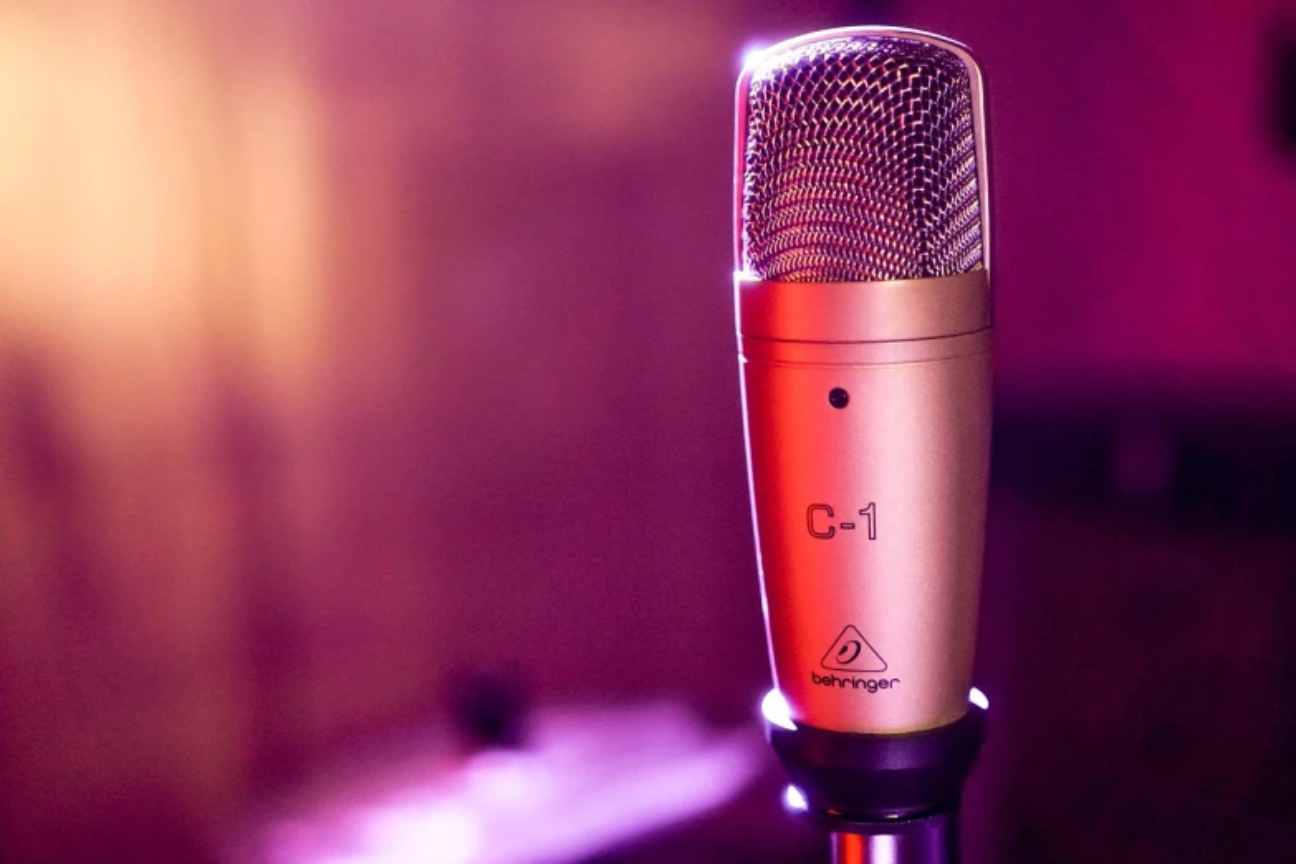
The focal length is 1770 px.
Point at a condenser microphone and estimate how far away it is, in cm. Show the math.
Location: (868, 404)
Edge pixels: (861, 33), (874, 821)
Size in pixels = √((874 − 861)² + (821 − 33)²) = 788 px
True size ≈ 16.9 cm
Distance from the camera = focal length × true size ÷ size in pixels = 1770 × 16.9 ÷ 788 = 38.0 cm
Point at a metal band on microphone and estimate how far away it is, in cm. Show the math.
Location: (861, 310)
Edge pixels: (739, 310), (987, 307)
Size in pixels = √((987 − 739)² + (310 − 307)²) = 248 px
True size ≈ 5.2 cm
Distance from the camera = focal length × true size ÷ size in pixels = 1770 × 5.2 ÷ 248 = 37.1 cm
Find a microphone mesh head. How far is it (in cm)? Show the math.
Location: (859, 163)
Edge pixels: (835, 280), (888, 37)
Size in pixels = √((888 − 835)² + (280 − 37)²) = 249 px
True size ≈ 5.3 cm
Distance from the camera = focal length × true size ÷ size in pixels = 1770 × 5.3 ÷ 249 = 37.7 cm
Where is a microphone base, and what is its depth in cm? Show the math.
Location: (879, 772)
Edge pixels: (788, 778), (974, 763)
Size in pixels = √((974 − 788)² + (778 − 763)²) = 187 px
True size ≈ 4.1 cm
Distance from the camera = focal length × true size ÷ size in pixels = 1770 × 4.1 ÷ 187 = 38.8 cm
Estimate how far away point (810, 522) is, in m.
0.38
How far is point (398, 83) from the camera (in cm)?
50.2
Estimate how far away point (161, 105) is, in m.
0.46
